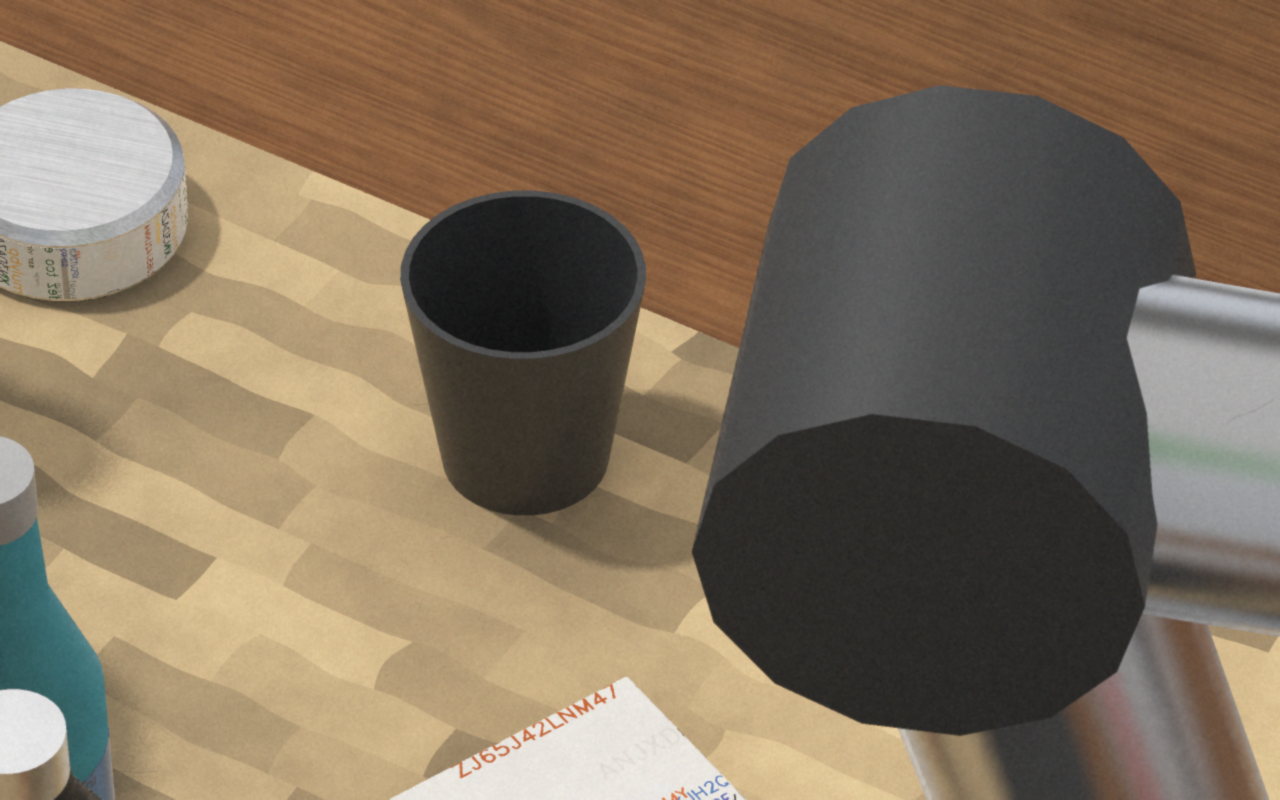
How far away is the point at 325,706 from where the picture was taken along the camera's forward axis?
6.368 feet

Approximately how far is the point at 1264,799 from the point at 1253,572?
0.127 meters

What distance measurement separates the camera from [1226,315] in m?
1.402

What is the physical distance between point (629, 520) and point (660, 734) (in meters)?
0.122

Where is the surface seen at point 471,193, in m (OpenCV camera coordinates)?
(-0.093, -0.114, 3.176)

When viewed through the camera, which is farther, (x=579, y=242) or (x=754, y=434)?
(x=579, y=242)

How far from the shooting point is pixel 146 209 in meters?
2.068

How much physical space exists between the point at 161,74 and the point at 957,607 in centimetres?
191.2

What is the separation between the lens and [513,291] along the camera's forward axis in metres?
2.016

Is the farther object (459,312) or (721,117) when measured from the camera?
(721,117)

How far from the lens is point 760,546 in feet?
4.518

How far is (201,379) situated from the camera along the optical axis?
2054 mm

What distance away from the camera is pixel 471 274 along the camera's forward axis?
2.006 m

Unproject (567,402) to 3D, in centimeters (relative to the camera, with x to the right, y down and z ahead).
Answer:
(-2.5, 0.1, 195.9)

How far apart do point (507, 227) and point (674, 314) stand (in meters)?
1.110

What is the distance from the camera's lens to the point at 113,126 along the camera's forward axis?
2098mm
